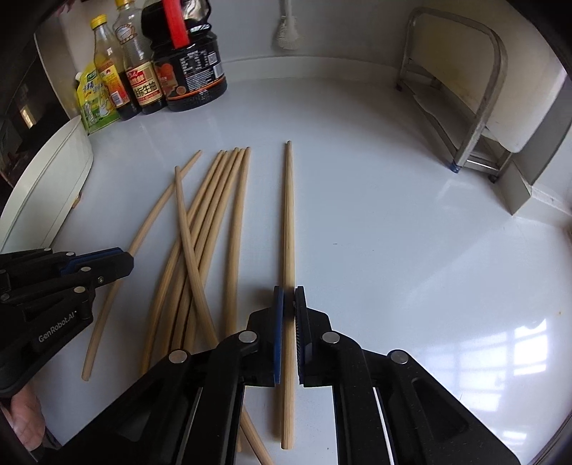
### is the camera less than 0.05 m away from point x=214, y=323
no

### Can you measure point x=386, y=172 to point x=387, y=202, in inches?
roughly 1.4 in

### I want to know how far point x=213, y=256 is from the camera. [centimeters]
roughly 14.5 cm

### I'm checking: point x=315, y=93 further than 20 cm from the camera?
yes

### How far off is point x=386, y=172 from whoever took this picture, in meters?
roughly 0.176 m

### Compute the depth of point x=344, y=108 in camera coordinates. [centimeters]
roughly 23.1 cm

